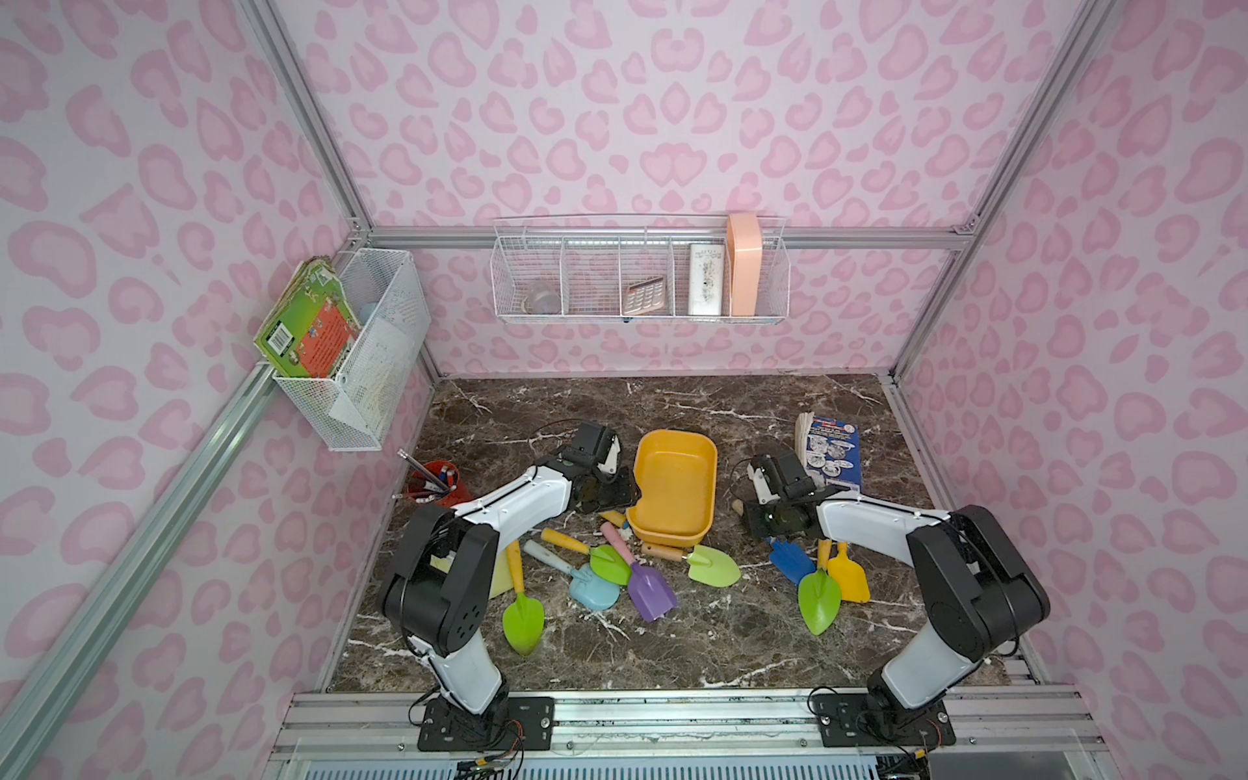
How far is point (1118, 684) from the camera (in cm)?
70.9
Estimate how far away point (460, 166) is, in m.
0.888
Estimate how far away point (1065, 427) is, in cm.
80.7
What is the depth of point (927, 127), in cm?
84.3
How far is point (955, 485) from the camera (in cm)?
107.4
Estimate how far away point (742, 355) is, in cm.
124.5
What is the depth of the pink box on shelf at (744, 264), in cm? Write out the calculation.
True size: about 18.4 cm
Edges: (744, 212), (744, 316)
Apparent size = 316 - 212 = 104 px
Focal length: about 490 px
Depth = focal length * true size / apparent size = 490 * 18.4 / 104 = 86.7 cm
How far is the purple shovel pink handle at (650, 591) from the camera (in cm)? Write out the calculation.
True size: about 9.5 cm
Edges: (638, 566), (663, 616)
Apparent size = sqrt((663 - 638)^2 + (616 - 566)^2) = 56 px
Depth = focal length * true size / apparent size = 490 * 9.5 / 56 = 83.1 cm
